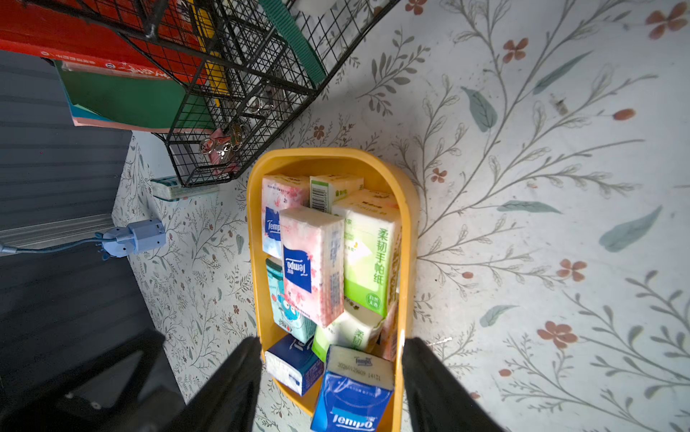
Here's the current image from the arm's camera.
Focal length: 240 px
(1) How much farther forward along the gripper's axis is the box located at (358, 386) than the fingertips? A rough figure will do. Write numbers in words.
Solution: Four centimetres.
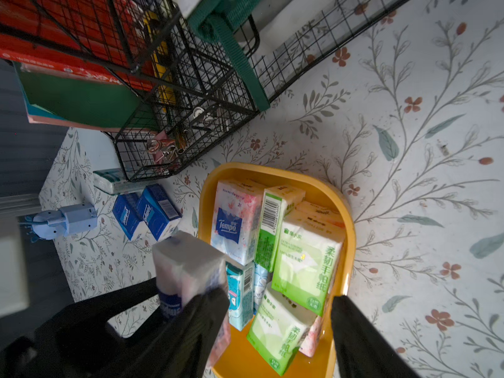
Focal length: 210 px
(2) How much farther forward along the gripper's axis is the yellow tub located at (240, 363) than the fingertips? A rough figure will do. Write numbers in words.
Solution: Eight centimetres.
